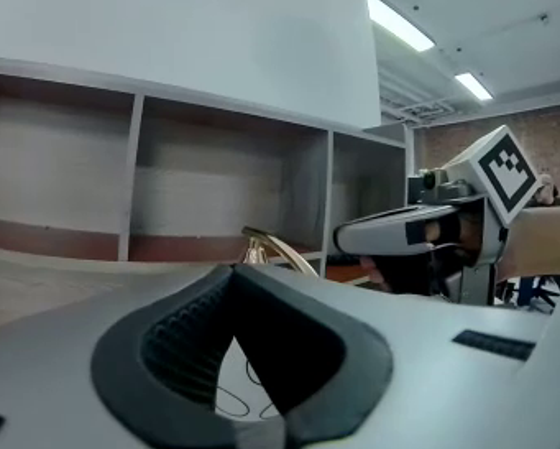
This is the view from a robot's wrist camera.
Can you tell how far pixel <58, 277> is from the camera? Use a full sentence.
The range from the camera to pixel <58, 277> is 30.3 centimeters.
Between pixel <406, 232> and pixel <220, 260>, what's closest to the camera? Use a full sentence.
Of pixel <406, 232> and pixel <220, 260>, the camera is closer to pixel <406, 232>.
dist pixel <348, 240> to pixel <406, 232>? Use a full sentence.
The distance from pixel <348, 240> to pixel <406, 232> is 4.5 centimeters.
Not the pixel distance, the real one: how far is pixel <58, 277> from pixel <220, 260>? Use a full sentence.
Measured in 3D, the distance from pixel <58, 277> to pixel <220, 260> is 26.5 centimeters.
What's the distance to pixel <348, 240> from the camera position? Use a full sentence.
The camera sees pixel <348, 240> at a depth of 21.2 centimeters.
